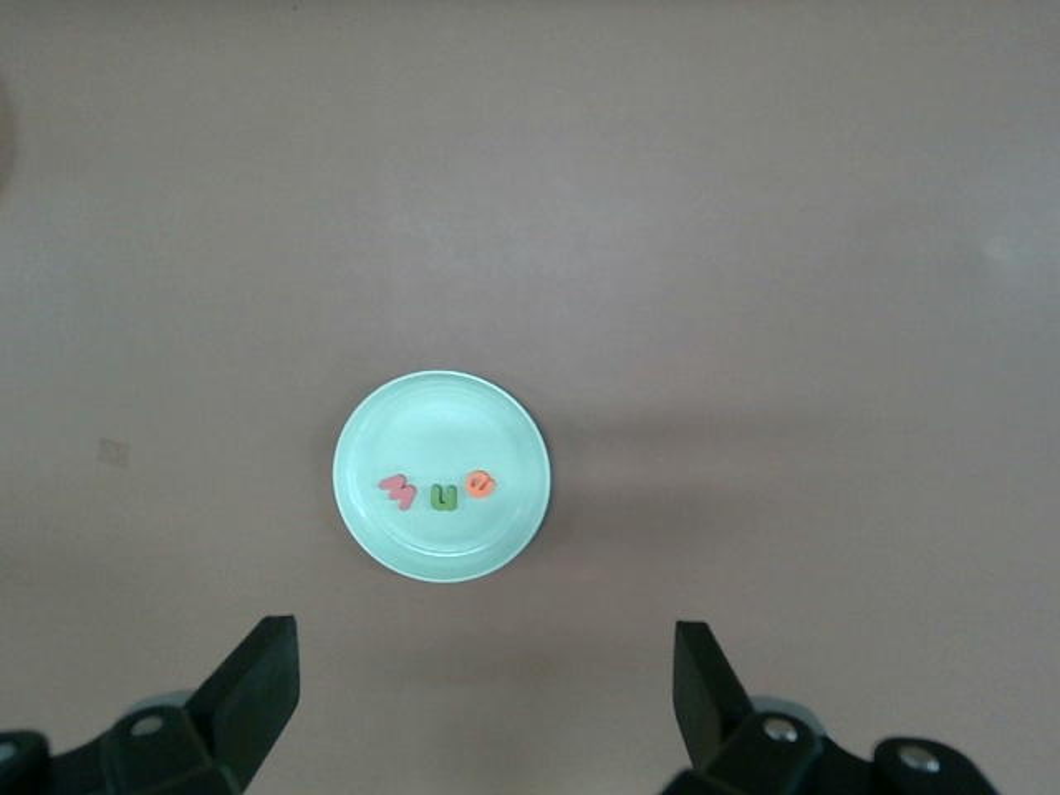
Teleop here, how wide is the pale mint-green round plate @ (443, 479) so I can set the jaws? I'd estimate 199 mm.
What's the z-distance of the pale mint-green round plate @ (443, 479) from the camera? Around 610 mm.
